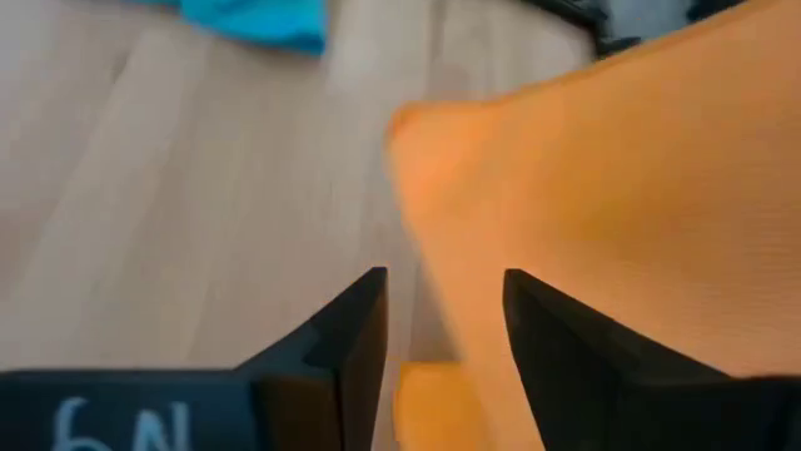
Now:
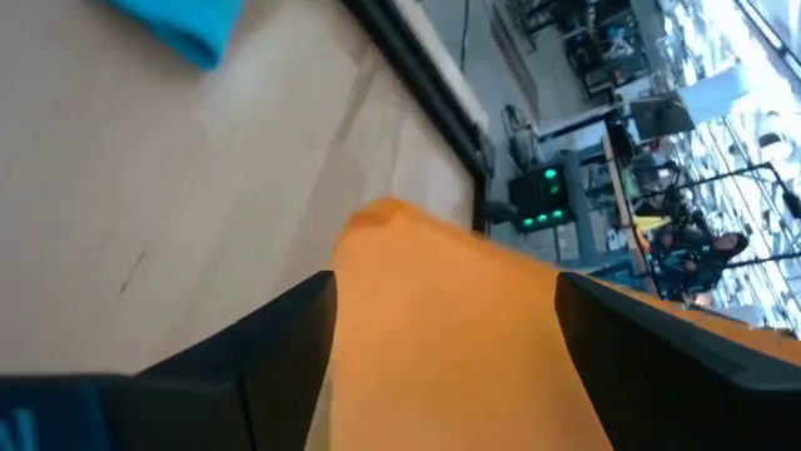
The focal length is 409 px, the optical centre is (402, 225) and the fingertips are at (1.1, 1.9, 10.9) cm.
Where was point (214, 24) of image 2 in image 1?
[309, 18]
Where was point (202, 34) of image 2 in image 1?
[306, 31]
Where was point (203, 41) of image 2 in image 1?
[307, 37]
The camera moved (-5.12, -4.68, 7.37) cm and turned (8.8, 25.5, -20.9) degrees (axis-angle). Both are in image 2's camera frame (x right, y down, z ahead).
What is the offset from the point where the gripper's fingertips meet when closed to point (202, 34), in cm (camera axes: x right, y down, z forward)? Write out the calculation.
Same point in image 1: (306, 31)
Lens distortion: small, but the point shifts too little to triangulate reliably
Depth by eye ≈ 22.8 cm
Right of the camera ≈ -11.4 cm
Down from the camera ≈ -10.8 cm
From the fingertips = (right, down, depth) - fingertips = (-11.4, -10.8, 22.8) - (1.1, 1.9, 10.9) = (-12.5, -12.7, 11.9) cm
Would the fingertips close on that exact spot? no
